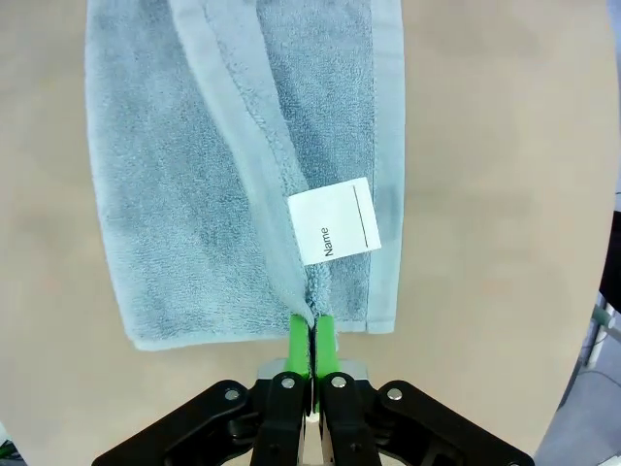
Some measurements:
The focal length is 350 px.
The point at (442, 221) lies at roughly 0.197m from the camera.
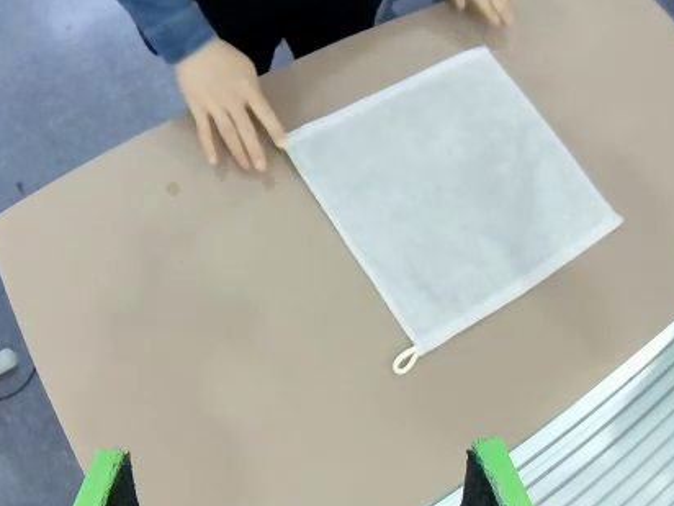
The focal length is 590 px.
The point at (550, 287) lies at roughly 0.731m from the camera.
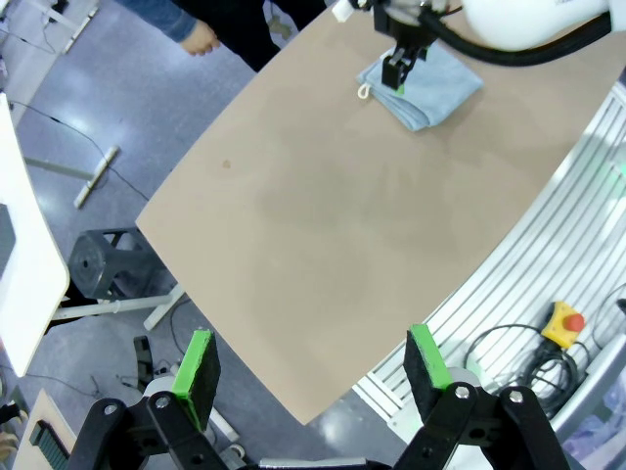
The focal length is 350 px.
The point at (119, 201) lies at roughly 1.897m from the camera.
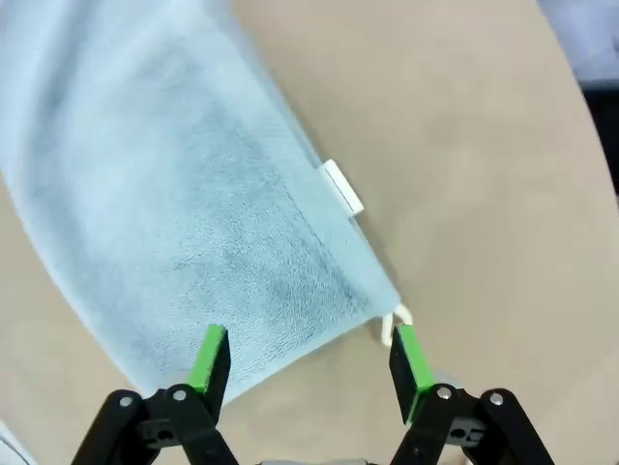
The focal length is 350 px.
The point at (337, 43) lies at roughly 0.164m from the camera.
